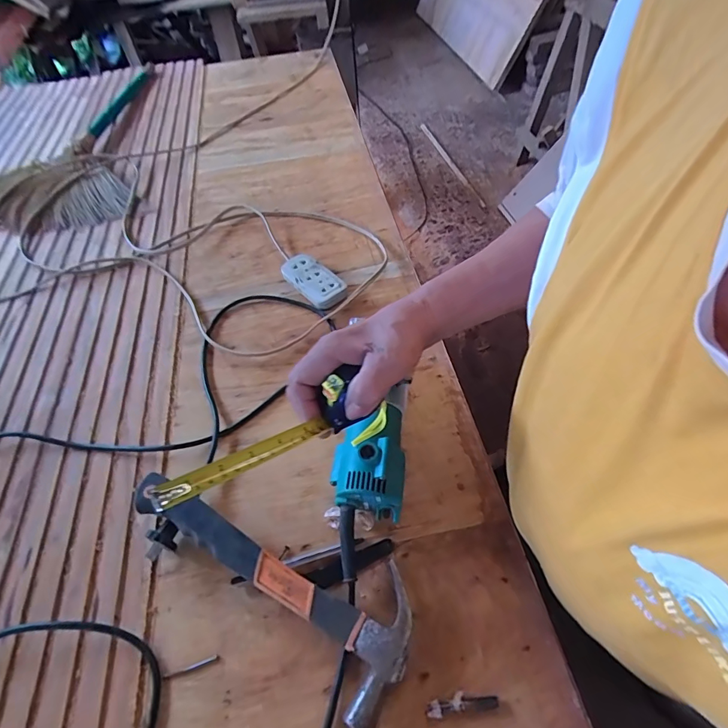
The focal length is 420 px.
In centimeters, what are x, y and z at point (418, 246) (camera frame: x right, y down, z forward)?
(25.6, -55.4, 199.0)

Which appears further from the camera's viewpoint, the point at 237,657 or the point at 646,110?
the point at 237,657

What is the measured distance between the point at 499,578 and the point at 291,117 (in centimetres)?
111.9

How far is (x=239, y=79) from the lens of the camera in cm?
123.1

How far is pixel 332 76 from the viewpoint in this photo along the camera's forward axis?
1.235 meters

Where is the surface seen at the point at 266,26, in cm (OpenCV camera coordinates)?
(-37.6, -130.5, 162.4)

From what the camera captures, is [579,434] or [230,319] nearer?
[579,434]

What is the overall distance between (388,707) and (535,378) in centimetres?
31.9

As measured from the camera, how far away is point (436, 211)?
207.6 centimetres

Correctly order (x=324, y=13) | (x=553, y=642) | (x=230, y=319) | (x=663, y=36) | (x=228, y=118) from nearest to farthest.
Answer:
(x=663, y=36), (x=553, y=642), (x=230, y=319), (x=228, y=118), (x=324, y=13)

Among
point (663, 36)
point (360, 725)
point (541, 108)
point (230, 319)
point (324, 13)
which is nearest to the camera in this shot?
point (663, 36)

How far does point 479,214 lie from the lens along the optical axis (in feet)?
6.742

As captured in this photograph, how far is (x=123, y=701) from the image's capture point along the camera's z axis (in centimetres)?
38.5

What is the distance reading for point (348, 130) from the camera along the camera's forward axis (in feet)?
3.381

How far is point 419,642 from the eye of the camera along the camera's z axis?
1.302 ft

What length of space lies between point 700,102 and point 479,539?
40.4 cm

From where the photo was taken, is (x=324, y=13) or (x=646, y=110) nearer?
(x=646, y=110)

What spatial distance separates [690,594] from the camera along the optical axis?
196 millimetres

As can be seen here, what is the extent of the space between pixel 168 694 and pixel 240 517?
16.2 centimetres

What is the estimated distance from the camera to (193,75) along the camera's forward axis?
1.246 meters

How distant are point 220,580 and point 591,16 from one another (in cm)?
228.0

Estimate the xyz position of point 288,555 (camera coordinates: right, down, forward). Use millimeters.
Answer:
(-81, 206, 451)

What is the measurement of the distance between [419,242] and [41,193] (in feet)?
4.895
